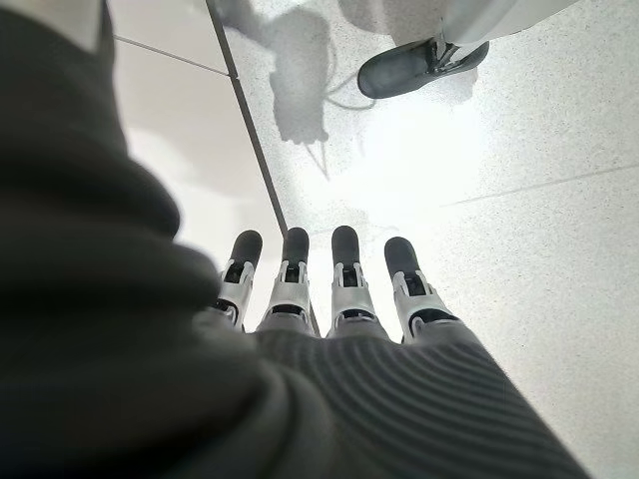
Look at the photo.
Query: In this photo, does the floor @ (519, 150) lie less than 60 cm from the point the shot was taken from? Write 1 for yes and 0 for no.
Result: 1
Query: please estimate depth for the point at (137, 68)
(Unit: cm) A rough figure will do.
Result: 25
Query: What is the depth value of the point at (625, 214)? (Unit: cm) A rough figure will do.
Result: 43
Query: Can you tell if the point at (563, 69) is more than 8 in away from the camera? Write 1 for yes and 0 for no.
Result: 1
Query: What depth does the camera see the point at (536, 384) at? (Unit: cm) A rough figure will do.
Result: 55
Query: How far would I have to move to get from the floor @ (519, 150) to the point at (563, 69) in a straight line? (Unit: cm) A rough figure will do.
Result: 11
